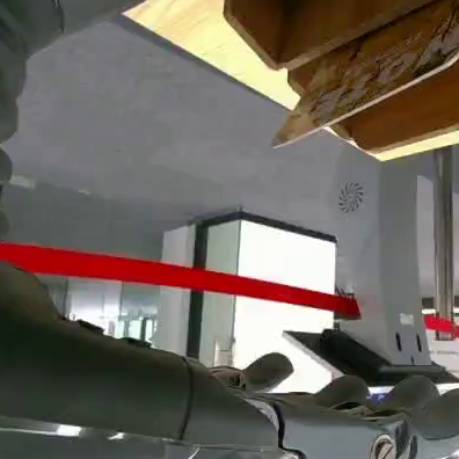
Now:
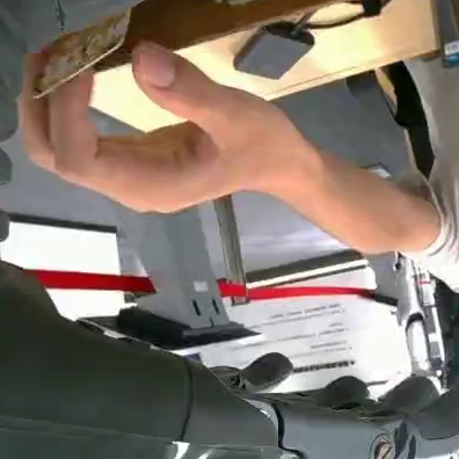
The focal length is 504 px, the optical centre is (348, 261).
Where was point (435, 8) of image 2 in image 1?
out of view
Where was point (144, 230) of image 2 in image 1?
[361, 245]
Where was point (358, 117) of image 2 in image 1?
out of view
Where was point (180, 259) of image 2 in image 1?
[390, 286]
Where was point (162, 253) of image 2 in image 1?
[373, 277]
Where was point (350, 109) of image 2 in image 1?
out of view
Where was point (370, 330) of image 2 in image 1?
out of view
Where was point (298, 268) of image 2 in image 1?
out of view
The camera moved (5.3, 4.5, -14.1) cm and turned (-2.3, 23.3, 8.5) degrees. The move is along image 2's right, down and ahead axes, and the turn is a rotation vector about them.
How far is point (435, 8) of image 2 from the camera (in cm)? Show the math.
In image 1: out of view, so can't triangulate
Estimated depth: about 46.5 cm
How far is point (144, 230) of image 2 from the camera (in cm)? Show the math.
In image 1: (361, 245)
Lens distortion: small
Without the rotation = (361, 245) rotated by (2.3, -23.3, -8.5) degrees = (142, 237)
Shift in y = 237 - 230 = 7 px, too small to triangulate
Estimated depth: about 145.2 cm
